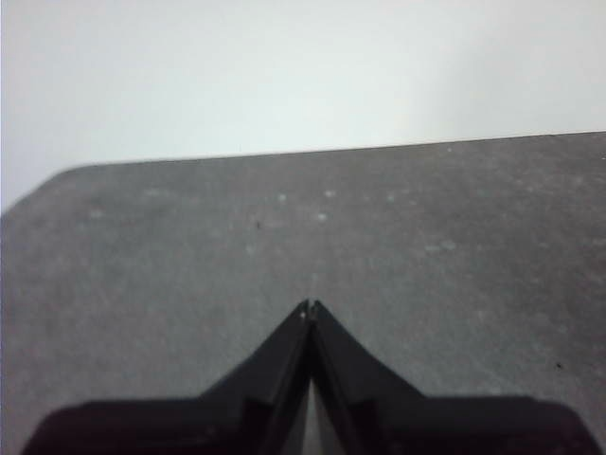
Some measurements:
Guess how far the spot at pixel (496, 283) is from the lens.
38.8 cm.
Based on this photo, what's the distance between the spot at pixel (525, 348) and the spot at pixel (213, 323)?
24.1 cm.
How much distance separates the camera from the spot at pixel (371, 33)?
68.7 cm.
How far is it from the spot at pixel (496, 283) over to the spot at pixel (460, 165)?
31.9 cm.
Do you think the spot at pixel (461, 177) or the spot at pixel (525, 348) is closer to the camera?
The spot at pixel (525, 348).
